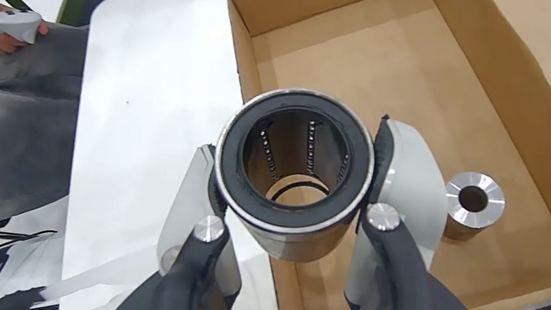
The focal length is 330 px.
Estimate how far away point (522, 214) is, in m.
0.241
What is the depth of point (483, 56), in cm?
27.7
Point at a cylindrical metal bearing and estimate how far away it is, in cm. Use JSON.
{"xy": [473, 197], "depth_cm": 21.6}
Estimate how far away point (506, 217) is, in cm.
24.3
